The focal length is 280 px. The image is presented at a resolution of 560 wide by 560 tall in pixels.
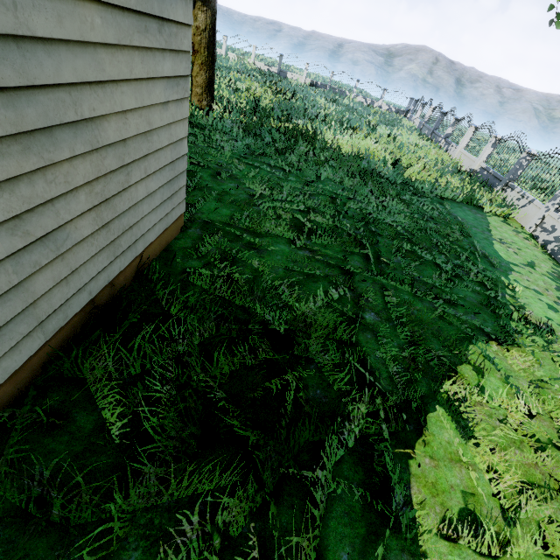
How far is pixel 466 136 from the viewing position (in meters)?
17.3

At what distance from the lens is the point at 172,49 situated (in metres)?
3.17

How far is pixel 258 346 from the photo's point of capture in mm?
3627

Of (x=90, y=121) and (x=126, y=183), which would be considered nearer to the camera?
(x=90, y=121)

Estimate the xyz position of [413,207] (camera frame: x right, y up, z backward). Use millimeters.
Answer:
(4345, 2351, -9117)

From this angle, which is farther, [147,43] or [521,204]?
[521,204]

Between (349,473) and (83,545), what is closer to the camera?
(83,545)

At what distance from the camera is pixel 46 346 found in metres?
2.67

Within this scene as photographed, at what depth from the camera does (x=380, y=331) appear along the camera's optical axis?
14.5 ft

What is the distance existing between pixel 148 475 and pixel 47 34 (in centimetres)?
321

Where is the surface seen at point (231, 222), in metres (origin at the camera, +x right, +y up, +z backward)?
(-0.99, 1.16, -5.69)

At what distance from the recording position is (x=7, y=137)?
5.77ft

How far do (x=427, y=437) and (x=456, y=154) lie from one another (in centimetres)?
2013

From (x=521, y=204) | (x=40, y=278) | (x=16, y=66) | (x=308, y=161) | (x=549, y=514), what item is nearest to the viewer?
(x=16, y=66)

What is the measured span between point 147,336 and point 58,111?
211cm

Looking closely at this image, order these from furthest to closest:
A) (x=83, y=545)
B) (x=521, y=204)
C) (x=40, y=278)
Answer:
1. (x=521, y=204)
2. (x=40, y=278)
3. (x=83, y=545)

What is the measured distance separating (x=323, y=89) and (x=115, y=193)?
36549 mm

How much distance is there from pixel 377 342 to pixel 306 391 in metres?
1.59

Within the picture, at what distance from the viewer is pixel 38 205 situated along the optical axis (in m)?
2.11

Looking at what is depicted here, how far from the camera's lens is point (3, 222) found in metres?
1.89

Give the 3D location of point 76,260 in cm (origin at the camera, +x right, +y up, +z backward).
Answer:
(-194, 19, -267)

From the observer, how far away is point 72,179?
2334 mm

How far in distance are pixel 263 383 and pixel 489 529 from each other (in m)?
2.50
